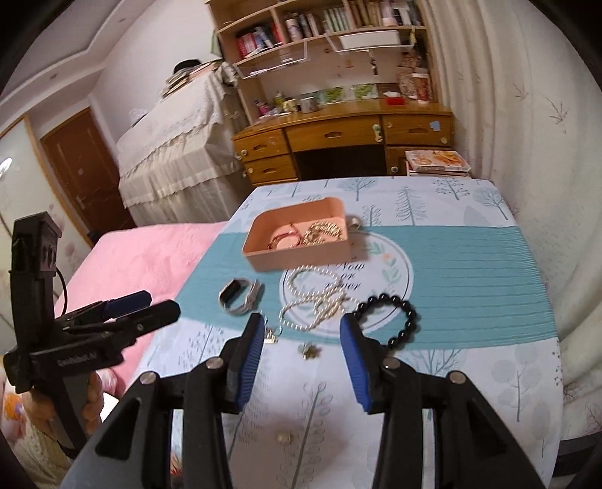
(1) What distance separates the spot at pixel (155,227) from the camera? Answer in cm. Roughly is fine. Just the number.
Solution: 102
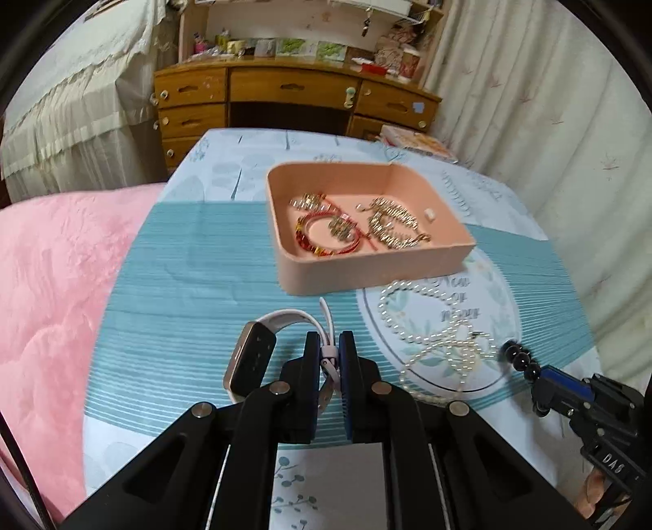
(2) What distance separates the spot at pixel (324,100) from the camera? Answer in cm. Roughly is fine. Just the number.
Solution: 78
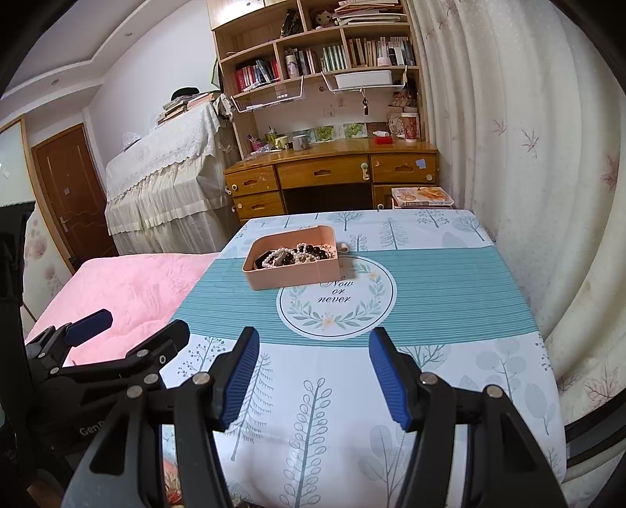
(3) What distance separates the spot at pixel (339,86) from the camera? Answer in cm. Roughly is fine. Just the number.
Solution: 102
